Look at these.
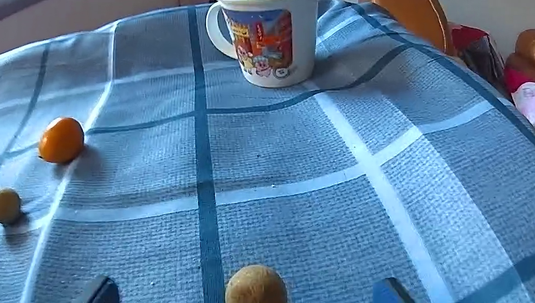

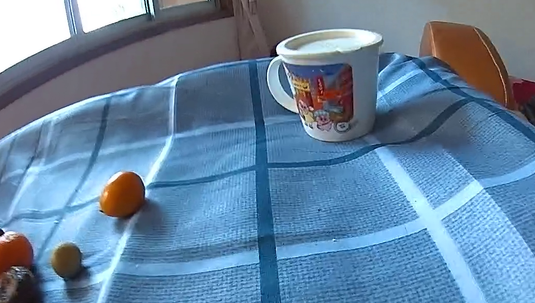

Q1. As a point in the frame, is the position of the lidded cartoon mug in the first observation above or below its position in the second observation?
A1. above

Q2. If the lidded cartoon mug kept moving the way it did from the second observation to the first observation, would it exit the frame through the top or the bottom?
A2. the top

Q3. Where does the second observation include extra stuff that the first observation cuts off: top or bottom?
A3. top

